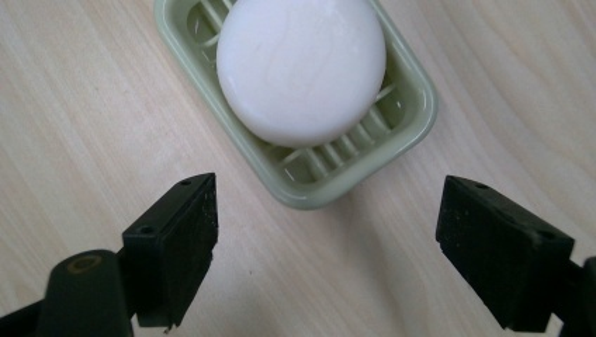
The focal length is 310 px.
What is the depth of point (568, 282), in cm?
6.1
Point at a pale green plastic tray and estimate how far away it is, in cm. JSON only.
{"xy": [333, 173], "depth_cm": 14.1}
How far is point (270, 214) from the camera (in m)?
0.168
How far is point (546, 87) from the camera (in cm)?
16.0
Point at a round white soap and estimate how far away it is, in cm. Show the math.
Pixel: (301, 47)
Edges: (218, 73), (383, 73)
Size in pixels = 383 − 218 = 165 px
Actual size ≈ 6.3 cm
Distance from the camera = focal length × actual size ÷ size in pixels = 310 × 6.3 ÷ 165 = 11.8 cm
